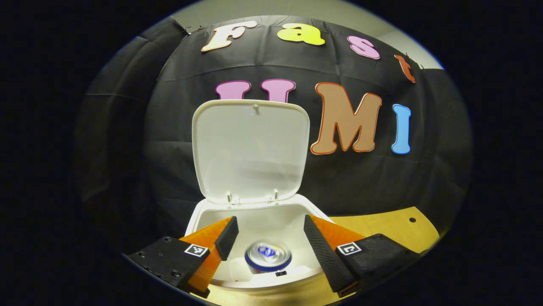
### Find which of the spot at pixel (x=208, y=202) and the spot at pixel (x=206, y=134) lies farther from the camera.
spot at pixel (x=208, y=202)

### Less than 4.1 inches from the camera: is that where the spot at pixel (x=222, y=159) is? Answer yes or no.
No

### If I drew a straight line from the spot at pixel (x=283, y=214) to the spot at pixel (x=383, y=156), how long would it be? I need it in inches. Number only.
21.2

### Estimate the camera's range to the spot at pixel (x=163, y=166). I need it in inches. Number only.
20.3

